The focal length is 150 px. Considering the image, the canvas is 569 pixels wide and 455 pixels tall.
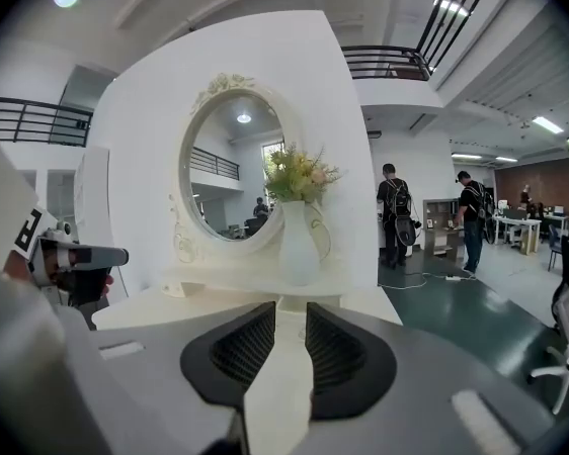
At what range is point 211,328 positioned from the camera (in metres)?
0.065

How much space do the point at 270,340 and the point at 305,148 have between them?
1.800 ft

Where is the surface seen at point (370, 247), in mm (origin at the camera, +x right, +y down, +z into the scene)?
(311, 72, 509)

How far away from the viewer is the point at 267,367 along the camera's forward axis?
0.266m

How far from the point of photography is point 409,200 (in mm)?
2555

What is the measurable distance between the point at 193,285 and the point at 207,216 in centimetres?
32.2

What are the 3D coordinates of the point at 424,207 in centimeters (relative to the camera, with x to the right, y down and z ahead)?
(339.2, -49.0, 289.5)

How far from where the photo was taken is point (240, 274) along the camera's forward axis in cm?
56.5

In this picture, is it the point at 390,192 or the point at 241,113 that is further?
the point at 390,192

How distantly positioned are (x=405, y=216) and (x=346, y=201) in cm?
303.5

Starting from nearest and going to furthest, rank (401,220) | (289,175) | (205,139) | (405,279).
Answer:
(289,175), (205,139), (405,279), (401,220)

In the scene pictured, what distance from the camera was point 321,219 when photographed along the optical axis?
0.496 metres

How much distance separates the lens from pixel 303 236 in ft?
1.332

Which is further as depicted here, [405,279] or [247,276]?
[405,279]

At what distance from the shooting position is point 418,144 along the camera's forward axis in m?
2.658

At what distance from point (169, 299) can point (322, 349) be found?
77.5 centimetres

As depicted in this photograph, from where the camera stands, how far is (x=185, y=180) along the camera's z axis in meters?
0.657

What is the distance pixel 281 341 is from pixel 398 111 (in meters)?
3.428

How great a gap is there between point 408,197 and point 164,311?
3.761m

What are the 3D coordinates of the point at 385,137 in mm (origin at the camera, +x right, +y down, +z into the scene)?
(2347, -2147, 2888)

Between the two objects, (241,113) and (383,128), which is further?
(383,128)

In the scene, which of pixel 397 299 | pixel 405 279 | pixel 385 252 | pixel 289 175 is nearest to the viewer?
pixel 289 175

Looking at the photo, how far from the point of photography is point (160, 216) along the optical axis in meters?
0.720
